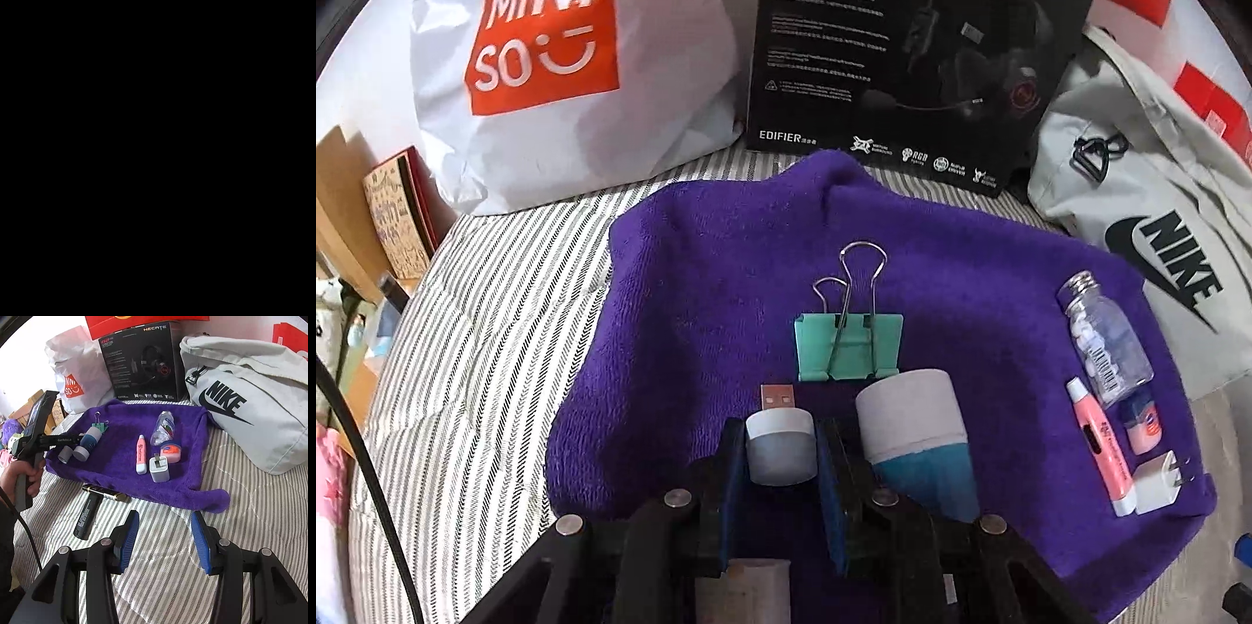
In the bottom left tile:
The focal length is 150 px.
Between the surface at (71, 406) and the striped bedding at (269, 529), the greater distance from the camera belongs to the surface at (71, 406).
The vector from the striped bedding at (269, 529) to the surface at (107, 480) has a length of 10 inches.
In the comparison between the surface at (220, 541) and the surface at (107, 480), the closer to the camera is the surface at (220, 541).
From the viewpoint of this photo, the surface at (239, 374) is 7 inches away.
Seen from the camera, the surface at (102, 409) lies at a depth of 14 inches.
A string stretched from the surface at (102, 409) to the surface at (206, 449) would measure 11 inches.
Along the camera's viewing axis, the surface at (145, 362) is 12 inches out.
